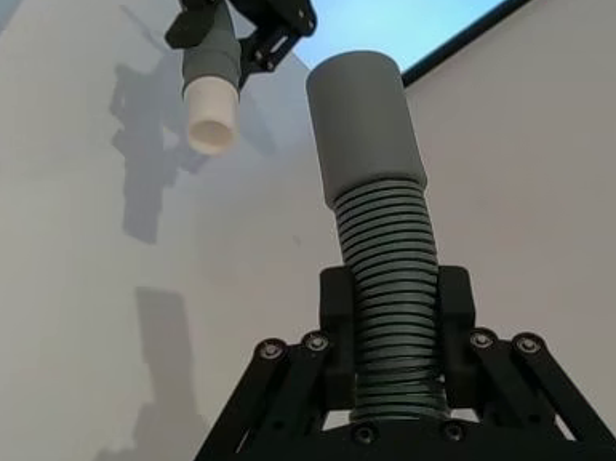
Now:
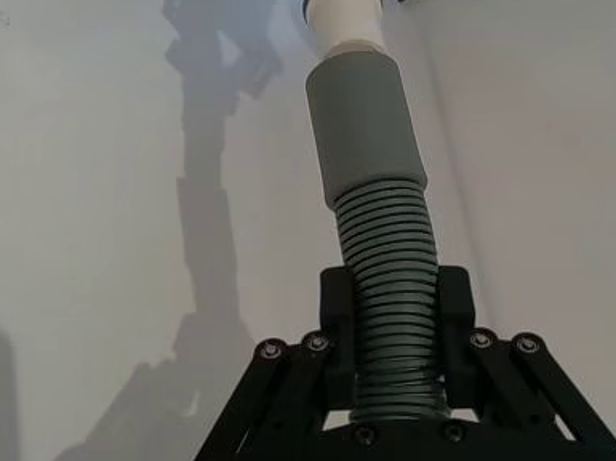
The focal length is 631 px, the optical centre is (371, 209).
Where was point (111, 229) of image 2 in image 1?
[75, 337]
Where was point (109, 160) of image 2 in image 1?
[74, 280]
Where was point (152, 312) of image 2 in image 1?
[113, 405]
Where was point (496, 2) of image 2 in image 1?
[443, 103]
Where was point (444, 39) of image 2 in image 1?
hidden
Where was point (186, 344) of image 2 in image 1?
[144, 431]
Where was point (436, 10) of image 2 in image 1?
hidden
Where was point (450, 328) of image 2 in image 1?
on the gripper
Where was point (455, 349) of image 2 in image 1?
on the gripper
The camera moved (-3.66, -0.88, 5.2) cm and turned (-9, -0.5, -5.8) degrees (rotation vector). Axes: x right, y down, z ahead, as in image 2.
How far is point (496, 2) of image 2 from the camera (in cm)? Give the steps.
In image 1: (443, 103)
Lens distortion: small
Corrected for the turn = (443, 103) rotated by (9, 0.5, 5.8) degrees = (467, 6)
Disparity in x = 467 − 496 = -29 px
Pixels from centre = 467 − 371 = 96 px
Depth = (focal length × move right − pixels from centre × move ahead) / disparity = (631 × (-3.66) − 96 × 5.2) / (-29) = (-2309.46 − 499.2) / (-29) = -2808.66 / (-29) = 96.9 cm
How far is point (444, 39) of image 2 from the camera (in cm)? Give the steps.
In image 1: hidden, so can't triangulate
Estimated depth ≈ 100.0 cm
